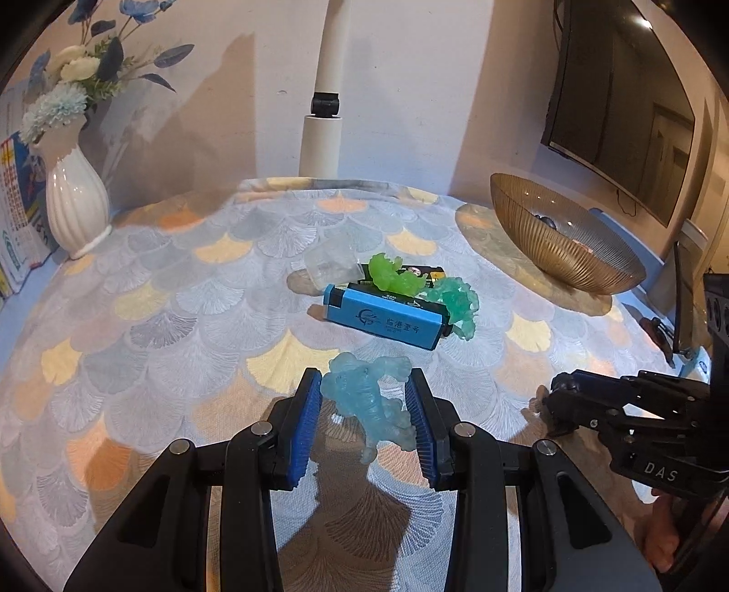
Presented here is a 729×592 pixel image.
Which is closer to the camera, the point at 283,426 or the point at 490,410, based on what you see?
the point at 283,426

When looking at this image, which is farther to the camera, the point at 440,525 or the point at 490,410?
the point at 490,410

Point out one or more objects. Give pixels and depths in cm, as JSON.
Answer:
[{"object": "blue lighter", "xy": [385, 319], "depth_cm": 17.8}]

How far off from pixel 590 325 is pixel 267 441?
0.314m

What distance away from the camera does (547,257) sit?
246 millimetres

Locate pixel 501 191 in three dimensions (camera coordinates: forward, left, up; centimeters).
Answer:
(27.1, -16.0, 12.8)

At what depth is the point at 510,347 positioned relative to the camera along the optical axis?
193 mm

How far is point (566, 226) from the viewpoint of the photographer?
1.151 feet

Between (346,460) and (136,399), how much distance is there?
12.6 centimetres

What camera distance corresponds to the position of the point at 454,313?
0.184 metres

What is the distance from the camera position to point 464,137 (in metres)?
0.388

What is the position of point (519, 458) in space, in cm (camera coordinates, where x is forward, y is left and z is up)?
(6.5, -4.7, -4.6)

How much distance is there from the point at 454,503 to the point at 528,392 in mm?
97

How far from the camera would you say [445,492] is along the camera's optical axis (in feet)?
0.366

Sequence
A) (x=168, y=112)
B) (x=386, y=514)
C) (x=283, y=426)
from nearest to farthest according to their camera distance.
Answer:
(x=283, y=426) < (x=386, y=514) < (x=168, y=112)

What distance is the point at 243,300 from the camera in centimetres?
19.2

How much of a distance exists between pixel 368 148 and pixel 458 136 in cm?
15.7

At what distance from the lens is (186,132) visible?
0.932 feet
